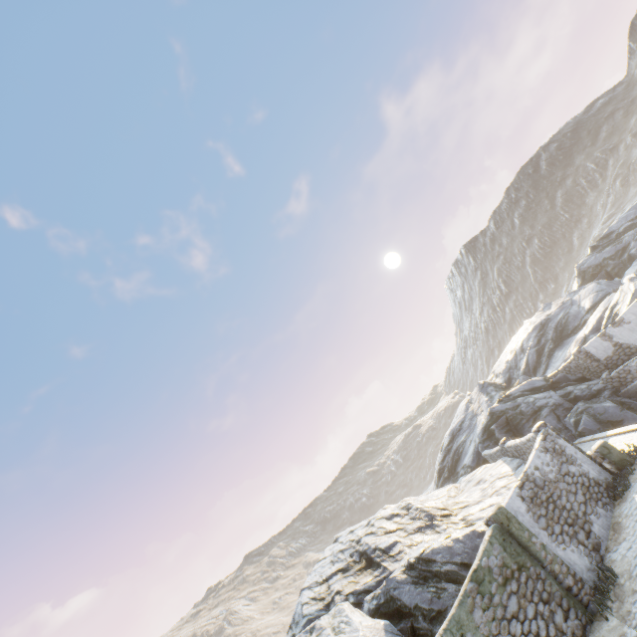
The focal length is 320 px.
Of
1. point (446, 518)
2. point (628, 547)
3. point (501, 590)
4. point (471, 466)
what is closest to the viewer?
point (501, 590)

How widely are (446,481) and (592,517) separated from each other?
22104mm

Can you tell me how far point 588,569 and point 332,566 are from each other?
13.1m

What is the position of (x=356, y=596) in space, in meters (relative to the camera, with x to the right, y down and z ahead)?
(1.71, 12.45, 14.25)

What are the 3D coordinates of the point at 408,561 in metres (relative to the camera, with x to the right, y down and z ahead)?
(3.46, 9.35, 12.24)

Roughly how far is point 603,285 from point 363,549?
106 feet

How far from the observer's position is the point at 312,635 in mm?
11570

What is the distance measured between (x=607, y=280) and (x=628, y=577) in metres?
36.7

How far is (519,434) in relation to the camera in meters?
23.2

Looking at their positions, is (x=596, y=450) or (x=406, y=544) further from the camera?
(x=406, y=544)

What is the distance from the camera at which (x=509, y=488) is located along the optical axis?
54.6 ft

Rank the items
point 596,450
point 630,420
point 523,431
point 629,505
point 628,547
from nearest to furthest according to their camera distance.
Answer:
point 628,547 → point 629,505 → point 596,450 → point 630,420 → point 523,431

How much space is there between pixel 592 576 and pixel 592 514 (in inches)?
94.9

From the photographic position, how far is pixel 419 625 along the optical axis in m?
10.6

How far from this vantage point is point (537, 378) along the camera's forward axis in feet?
82.0

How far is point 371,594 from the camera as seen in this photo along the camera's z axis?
13.1 m

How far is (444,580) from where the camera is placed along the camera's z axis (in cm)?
1138

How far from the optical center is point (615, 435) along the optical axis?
16.3m

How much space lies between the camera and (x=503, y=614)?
28.5ft

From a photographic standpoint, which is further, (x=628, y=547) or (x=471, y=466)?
(x=471, y=466)

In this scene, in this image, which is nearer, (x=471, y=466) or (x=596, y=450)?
(x=596, y=450)

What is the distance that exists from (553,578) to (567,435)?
1388cm

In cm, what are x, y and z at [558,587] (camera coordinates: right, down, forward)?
(717, 803, 950)
